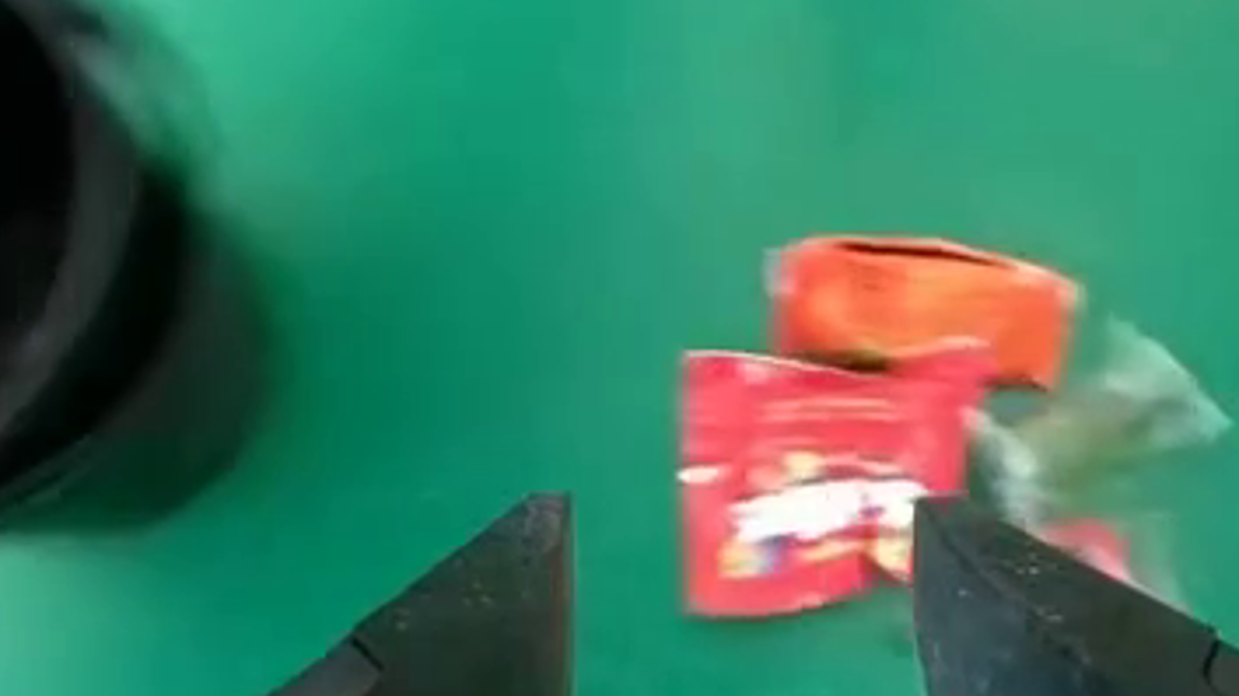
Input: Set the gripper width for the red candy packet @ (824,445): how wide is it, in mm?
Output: 71
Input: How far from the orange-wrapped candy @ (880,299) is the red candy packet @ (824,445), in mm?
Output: 42
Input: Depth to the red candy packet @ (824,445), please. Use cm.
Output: 29.2
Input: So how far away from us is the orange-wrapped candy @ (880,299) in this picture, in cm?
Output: 29.9
